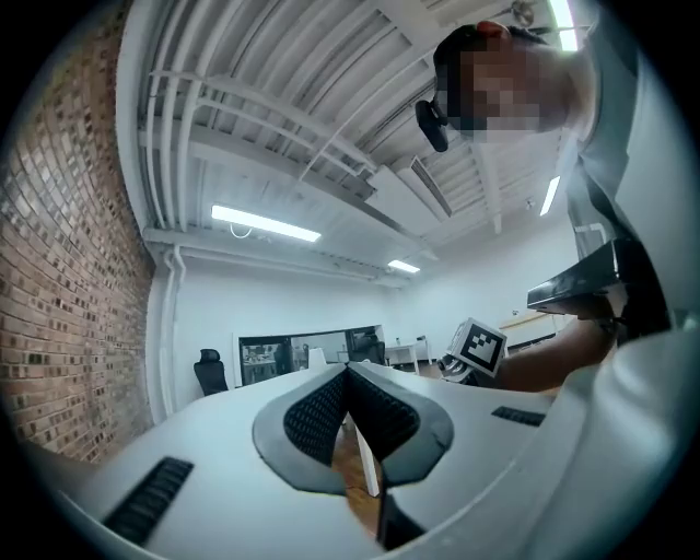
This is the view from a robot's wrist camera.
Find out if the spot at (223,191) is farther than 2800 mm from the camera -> no
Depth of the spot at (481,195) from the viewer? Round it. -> 242 cm
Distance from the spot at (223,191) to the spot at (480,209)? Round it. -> 446 cm
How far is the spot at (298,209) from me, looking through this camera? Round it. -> 210 cm
